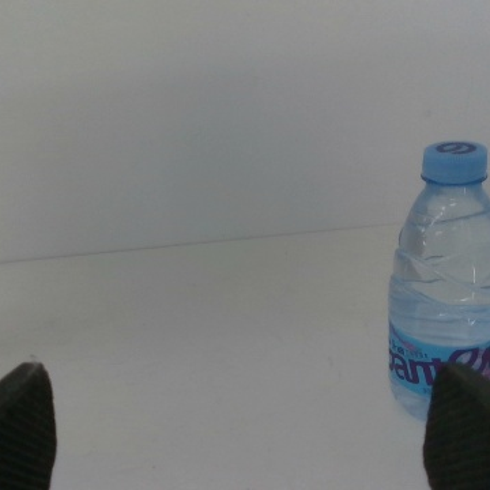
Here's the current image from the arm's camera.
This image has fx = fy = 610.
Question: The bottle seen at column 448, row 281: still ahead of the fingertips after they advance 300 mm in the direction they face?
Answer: No

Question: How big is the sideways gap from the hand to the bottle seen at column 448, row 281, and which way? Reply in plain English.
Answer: That's 125 mm right.

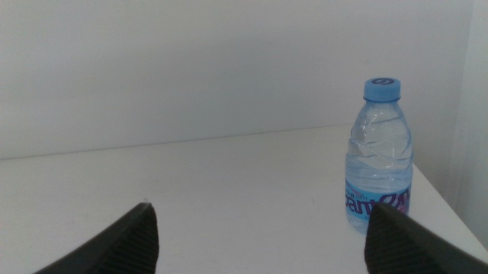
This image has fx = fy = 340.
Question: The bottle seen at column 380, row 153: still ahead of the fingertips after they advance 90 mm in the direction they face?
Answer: Yes

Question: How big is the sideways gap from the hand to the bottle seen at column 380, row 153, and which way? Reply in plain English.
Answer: That's 126 mm right.

